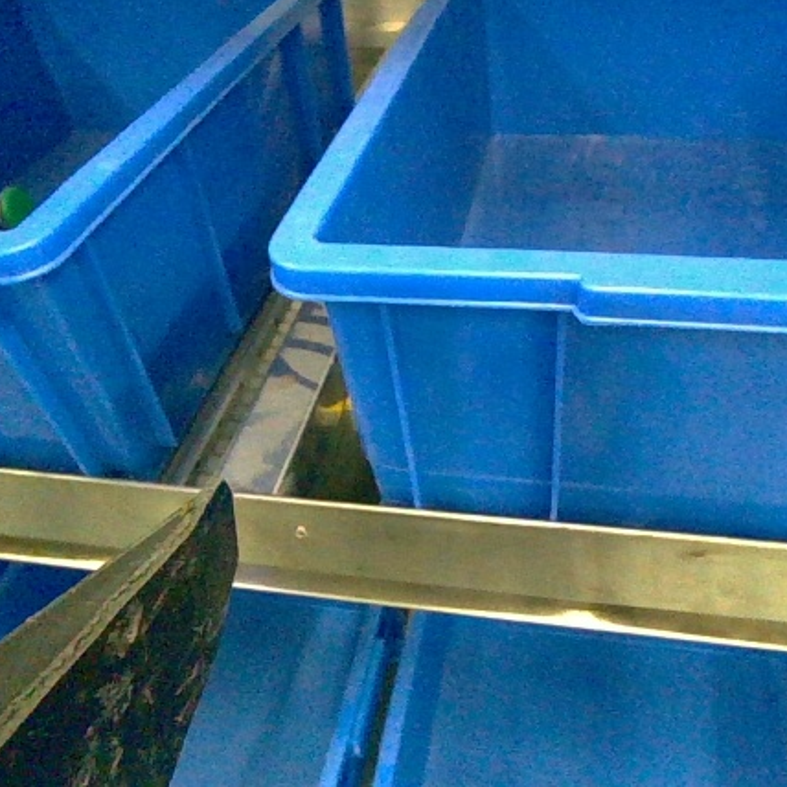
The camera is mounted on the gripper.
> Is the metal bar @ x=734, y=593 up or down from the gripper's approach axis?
Down.
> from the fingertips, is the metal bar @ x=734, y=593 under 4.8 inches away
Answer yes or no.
No.
